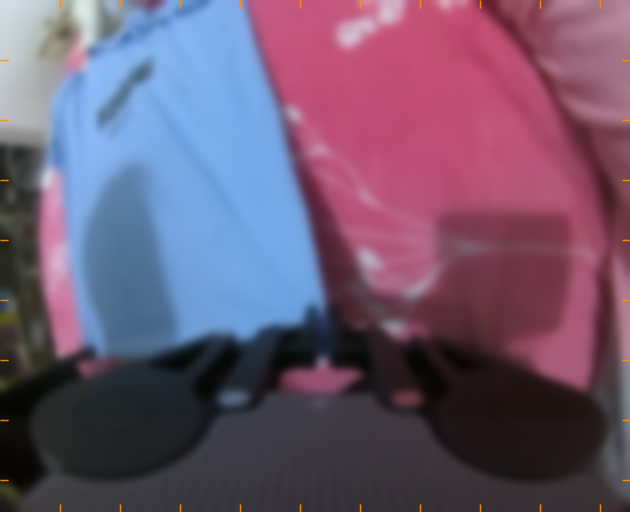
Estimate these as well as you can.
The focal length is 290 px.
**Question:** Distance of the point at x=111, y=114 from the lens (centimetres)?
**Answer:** The camera is 22.1 cm from the point at x=111, y=114.

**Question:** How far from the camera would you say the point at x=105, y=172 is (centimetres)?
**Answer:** It's 21.9 cm away.

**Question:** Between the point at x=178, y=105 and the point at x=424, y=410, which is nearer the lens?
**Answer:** Going with the point at x=424, y=410.

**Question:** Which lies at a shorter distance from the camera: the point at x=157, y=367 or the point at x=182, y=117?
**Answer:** Going with the point at x=157, y=367.

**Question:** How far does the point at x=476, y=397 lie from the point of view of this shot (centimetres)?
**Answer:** Somewhere near 5.4 cm.

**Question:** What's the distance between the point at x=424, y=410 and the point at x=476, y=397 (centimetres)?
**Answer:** My estimate is 1.3 cm.

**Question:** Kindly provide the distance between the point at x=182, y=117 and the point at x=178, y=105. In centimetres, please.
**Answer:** That's roughly 1.7 cm.

